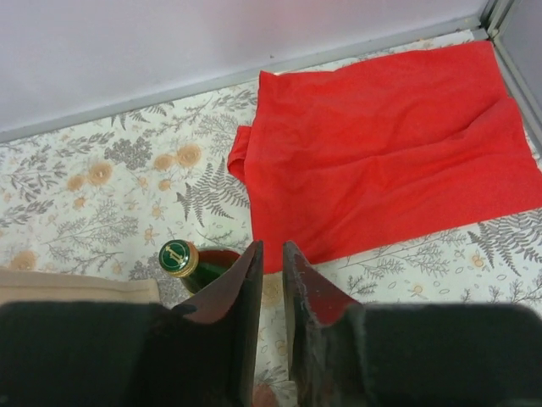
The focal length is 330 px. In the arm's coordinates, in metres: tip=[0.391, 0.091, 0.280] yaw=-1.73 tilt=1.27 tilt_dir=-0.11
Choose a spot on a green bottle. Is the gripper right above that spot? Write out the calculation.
Green bottle: pixel (179, 256)
Spot straight below the gripper: (311, 308)
Offset right in the picture ≈ -0.086 m
Offset up in the picture ≈ 0.022 m
Picture right, in the arm's axes = (cos(yaw), sin(yaw)) = (cos(-1.73), sin(-1.73)) = (-0.159, -0.987)
Picture up, in the arm's axes = (-sin(yaw), cos(yaw)) = (0.987, -0.159)
Move = offset right × picture right + offset up × picture up = -0.086 × (-0.159, -0.987) + 0.022 × (0.987, -0.159) = (0.035, 0.081) m
Goal = tip + move = (0.391, 0.091) + (0.035, 0.081) = (0.426, 0.172) m
Length of the move = √(0.035² + 0.081²) = 0.088 m
Lined up (within 0.02 m)? 0.088 ≥ 0.02, so no
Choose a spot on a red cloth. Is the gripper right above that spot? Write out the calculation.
Red cloth: pixel (392, 148)
Spot straight below the gripper: (311, 308)
Offset right in the picture ≈ 0.119 m
Offset up in the picture ≈ 0.204 m
Picture right, in the arm's axes = (cos(yaw), sin(yaw)) = (cos(-1.73), sin(-1.73)) = (-0.159, -0.987)
Picture up, in the arm's axes = (-sin(yaw), cos(yaw)) = (0.987, -0.159)
Move = offset right × picture right + offset up × picture up = 0.119 × (-0.159, -0.987) + 0.204 × (0.987, -0.159) = (0.182, -0.150) m
Goal = tip + move = (0.391, 0.091) + (0.182, -0.150) = (0.573, -0.059) m
Length of the move = √(0.182² + (-0.150)²) = 0.236 m
Lined up (within 0.02 m)? 0.236 ≥ 0.02, so no
